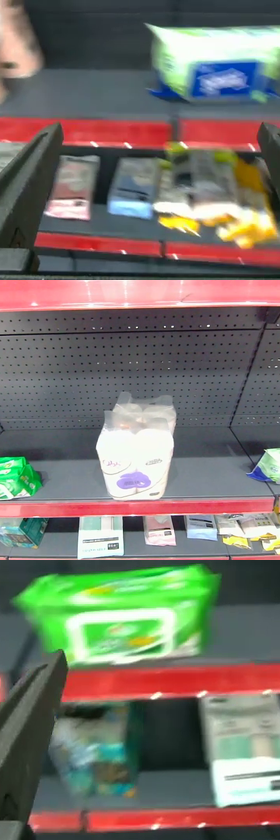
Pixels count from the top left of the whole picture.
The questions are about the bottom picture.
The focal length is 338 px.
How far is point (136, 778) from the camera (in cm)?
71.7
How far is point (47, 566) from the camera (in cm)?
63.0
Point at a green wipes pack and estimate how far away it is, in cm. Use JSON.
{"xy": [117, 611], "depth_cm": 37.2}
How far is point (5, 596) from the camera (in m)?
0.564
